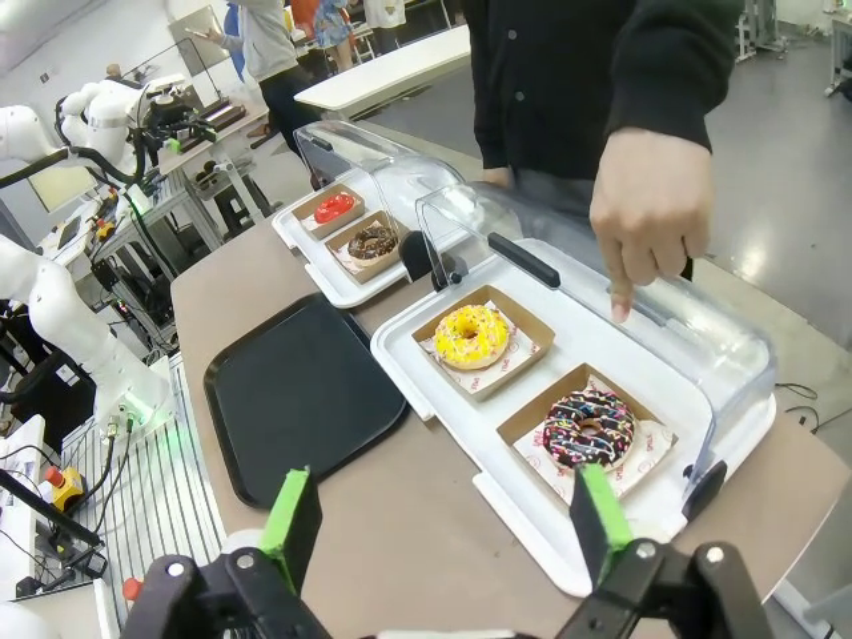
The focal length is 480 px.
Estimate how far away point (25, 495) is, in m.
0.502
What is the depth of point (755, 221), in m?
1.760
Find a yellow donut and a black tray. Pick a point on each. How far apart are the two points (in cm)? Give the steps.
Yellow donut: at (471, 338), depth ≈ 60.3 cm
Black tray: at (300, 396), depth ≈ 65.8 cm
Offset across the image ≈ 24.9 cm
Depth offset = 65.8 - 60.3 = 5.5 cm
Straight-line distance = √(offset across the image² + depth offset²) = √(24.9² + 5.5²) = 25.5 cm
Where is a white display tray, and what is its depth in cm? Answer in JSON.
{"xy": [587, 338], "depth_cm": 57.2}
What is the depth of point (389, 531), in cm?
48.0
